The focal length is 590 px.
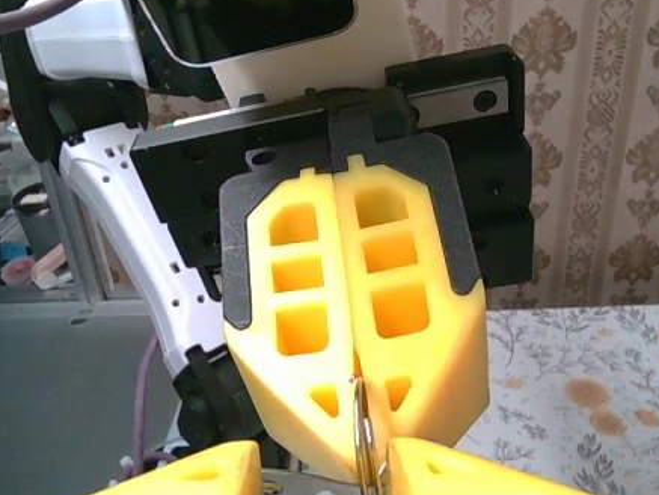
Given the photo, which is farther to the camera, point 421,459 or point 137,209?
point 137,209

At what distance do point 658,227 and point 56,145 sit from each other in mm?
677

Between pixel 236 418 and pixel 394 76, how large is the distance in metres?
0.310

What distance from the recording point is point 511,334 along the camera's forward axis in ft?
2.162

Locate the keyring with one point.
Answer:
(364, 442)

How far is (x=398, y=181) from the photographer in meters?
0.128

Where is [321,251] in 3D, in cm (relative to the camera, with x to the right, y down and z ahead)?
(-0.2, 0.1, 12.1)

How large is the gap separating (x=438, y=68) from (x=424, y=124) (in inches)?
0.58

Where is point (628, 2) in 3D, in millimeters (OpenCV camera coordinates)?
(308, -253, 607)

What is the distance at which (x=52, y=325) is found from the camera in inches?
28.80

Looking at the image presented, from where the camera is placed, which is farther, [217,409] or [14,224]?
[14,224]

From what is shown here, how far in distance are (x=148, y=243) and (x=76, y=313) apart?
38.3 cm

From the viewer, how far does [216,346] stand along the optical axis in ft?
1.394

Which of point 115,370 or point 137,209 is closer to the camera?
point 137,209

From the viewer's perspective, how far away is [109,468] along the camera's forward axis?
1.730ft

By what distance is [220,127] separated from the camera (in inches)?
5.82

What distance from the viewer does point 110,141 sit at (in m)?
0.454

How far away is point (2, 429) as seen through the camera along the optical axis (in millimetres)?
577
